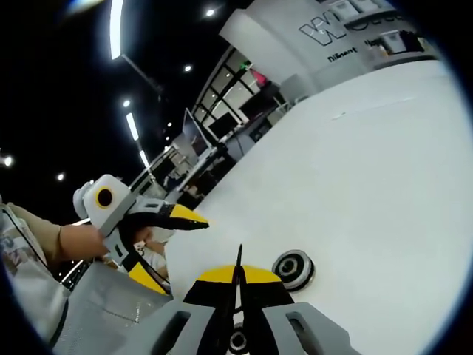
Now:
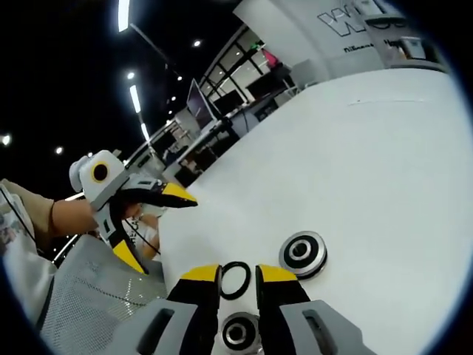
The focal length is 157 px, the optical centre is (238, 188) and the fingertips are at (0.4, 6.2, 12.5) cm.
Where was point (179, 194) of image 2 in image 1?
[188, 217]
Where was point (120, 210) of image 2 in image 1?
[129, 234]
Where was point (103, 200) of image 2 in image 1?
[111, 226]
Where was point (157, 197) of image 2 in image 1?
[165, 220]
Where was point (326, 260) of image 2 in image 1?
[313, 273]
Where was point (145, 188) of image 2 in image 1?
[153, 212]
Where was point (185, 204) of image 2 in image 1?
[196, 226]
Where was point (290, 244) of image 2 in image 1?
[279, 262]
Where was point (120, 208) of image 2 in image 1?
[130, 233]
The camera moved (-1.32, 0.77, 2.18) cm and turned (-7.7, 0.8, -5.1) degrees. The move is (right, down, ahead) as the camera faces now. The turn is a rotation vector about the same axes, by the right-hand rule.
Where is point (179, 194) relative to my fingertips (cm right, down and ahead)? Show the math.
In image 1: (188, 217)
Lens distortion: small
Corrected for the turn = (188, 217) rotated by (7.7, -0.8, 5.1) degrees = (185, 191)
Disparity in x = 185 - 179 = 6 px, too small to triangulate
Depth ~ 17.7 cm
Right of the camera ~ -6.9 cm
Down from the camera ~ 0.8 cm
From the fingertips = (right, down, depth) - fingertips = (-6.9, 0.8, 17.7) - (0.4, 6.2, 12.5) = (-7.3, -5.4, 5.2) cm
Would closing now pinch that exact spot? no
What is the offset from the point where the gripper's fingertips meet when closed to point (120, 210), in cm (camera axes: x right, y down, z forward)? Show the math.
In image 1: (129, 234)
Lens distortion: too large to triangulate
Depth ~ 18.7 cm
Right of the camera ~ -18.0 cm
Down from the camera ~ 3.4 cm
From the fingertips = (right, down, depth) - fingertips = (-18.0, 3.4, 18.7) - (0.4, 6.2, 12.5) = (-18.4, -2.8, 6.2) cm
Would closing now pinch that exact spot? no
